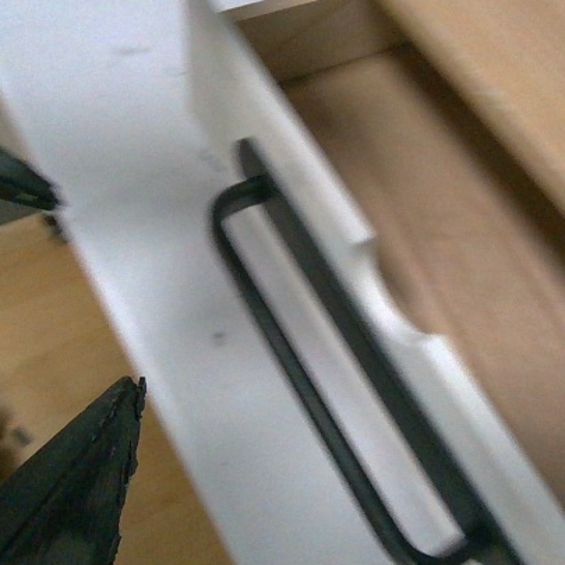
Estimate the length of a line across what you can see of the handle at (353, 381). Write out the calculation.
Real span ~ 3.4 cm
Opposite edges: (307, 411), (387, 360)
Span in the image = sqrt((387 - 307)**2 + (411 - 360)**2) = 95 px
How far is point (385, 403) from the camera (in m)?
0.201
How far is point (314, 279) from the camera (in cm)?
21.1
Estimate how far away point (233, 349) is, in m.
0.374
